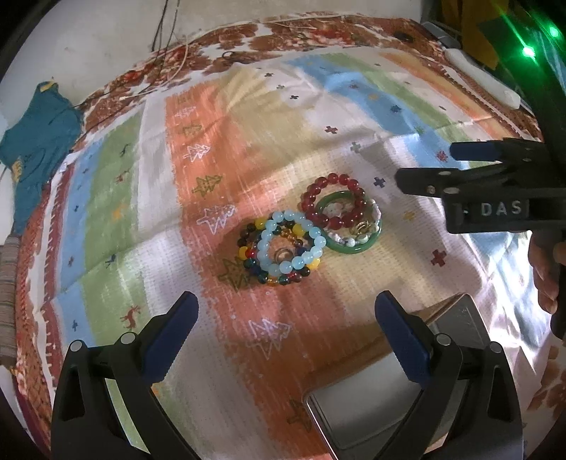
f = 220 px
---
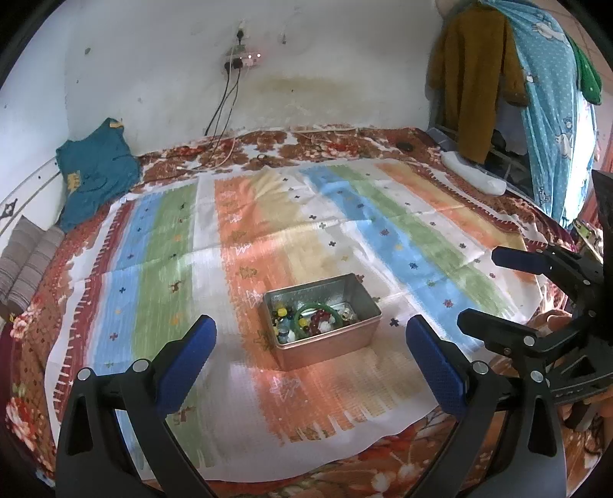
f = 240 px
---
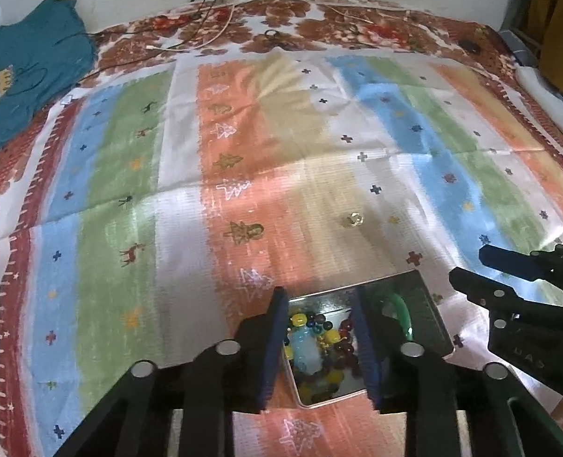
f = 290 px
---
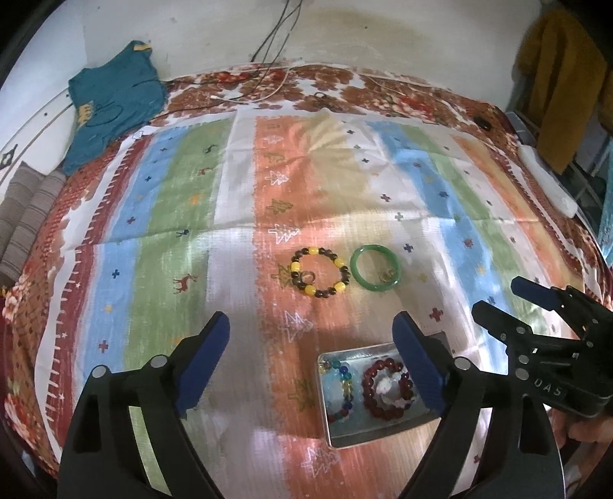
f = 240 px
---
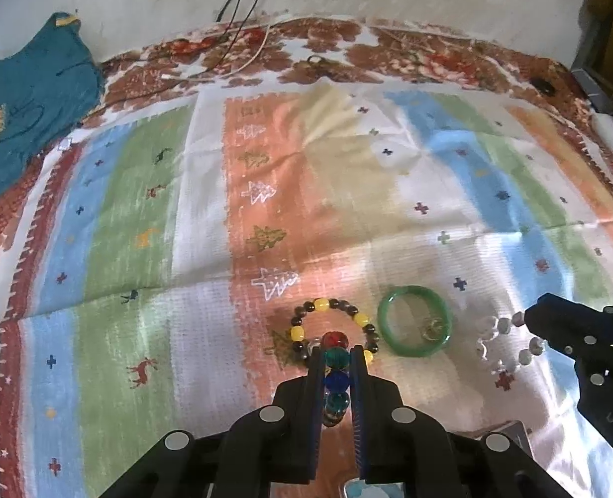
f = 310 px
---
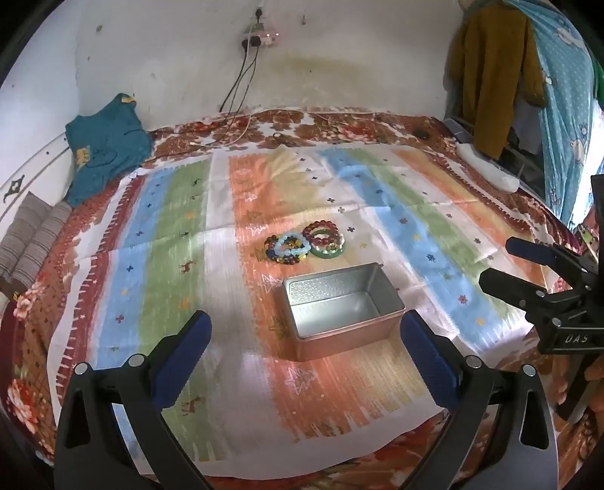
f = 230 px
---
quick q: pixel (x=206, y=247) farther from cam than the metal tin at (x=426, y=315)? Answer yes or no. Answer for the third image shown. Yes.
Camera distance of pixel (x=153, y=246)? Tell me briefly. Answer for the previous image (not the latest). Pixel (x=153, y=246) sits about 31.8 cm away.
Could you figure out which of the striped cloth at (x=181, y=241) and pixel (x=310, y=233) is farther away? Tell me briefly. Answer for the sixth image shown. Looks like pixel (x=310, y=233).
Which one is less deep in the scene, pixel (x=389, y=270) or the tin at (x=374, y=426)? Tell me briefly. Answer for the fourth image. Looks like the tin at (x=374, y=426).
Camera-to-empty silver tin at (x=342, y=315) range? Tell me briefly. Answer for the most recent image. Approximately 33.2 cm.
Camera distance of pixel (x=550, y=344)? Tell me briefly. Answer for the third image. 8.1 cm from the camera.
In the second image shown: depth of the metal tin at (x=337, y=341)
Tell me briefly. It's roughly 28.2 cm from the lens.
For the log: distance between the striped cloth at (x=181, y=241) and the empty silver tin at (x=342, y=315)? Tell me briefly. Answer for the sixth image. That's roughly 32.3 cm.
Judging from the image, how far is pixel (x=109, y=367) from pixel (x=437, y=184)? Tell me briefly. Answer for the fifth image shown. Approximately 44.5 cm.
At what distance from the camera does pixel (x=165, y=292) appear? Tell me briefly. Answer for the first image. 19.4 cm, roughly.
